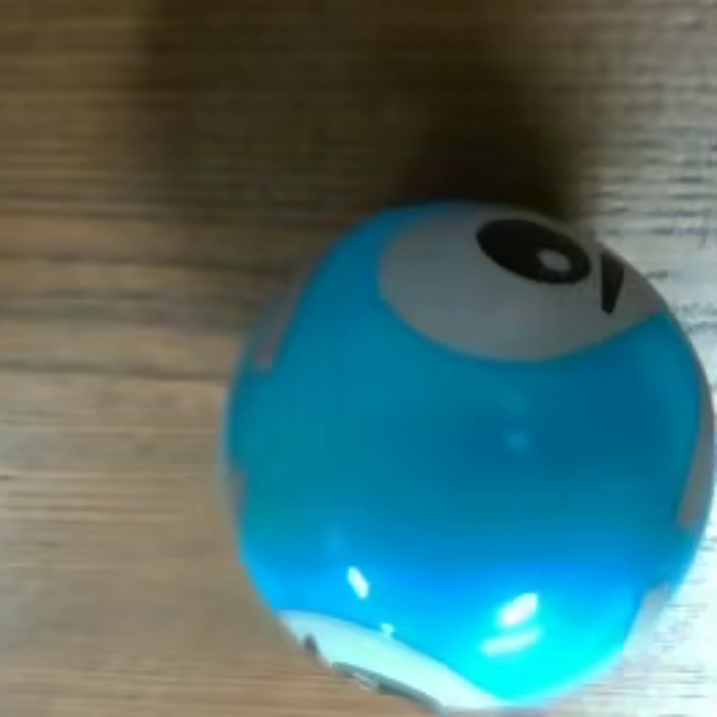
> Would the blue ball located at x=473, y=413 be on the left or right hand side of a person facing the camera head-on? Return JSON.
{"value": "left"}
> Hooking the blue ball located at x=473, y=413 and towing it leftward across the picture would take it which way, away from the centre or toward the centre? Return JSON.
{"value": "toward the centre"}
